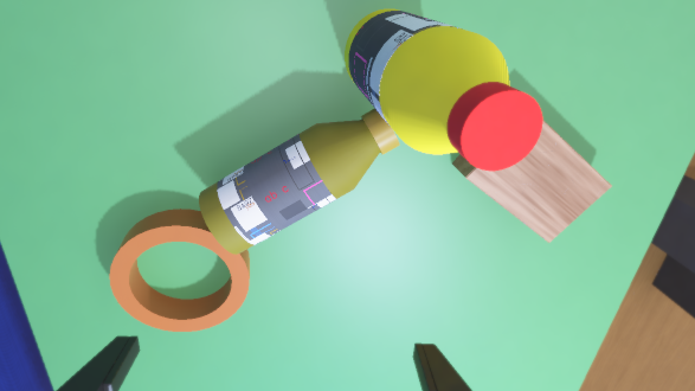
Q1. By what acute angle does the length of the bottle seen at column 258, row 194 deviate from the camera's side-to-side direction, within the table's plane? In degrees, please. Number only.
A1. 28

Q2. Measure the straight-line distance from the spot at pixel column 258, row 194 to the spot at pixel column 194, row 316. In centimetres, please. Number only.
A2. 13.9

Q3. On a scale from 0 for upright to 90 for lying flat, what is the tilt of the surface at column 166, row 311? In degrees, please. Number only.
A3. 1

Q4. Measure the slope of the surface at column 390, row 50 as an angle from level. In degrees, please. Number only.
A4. 90

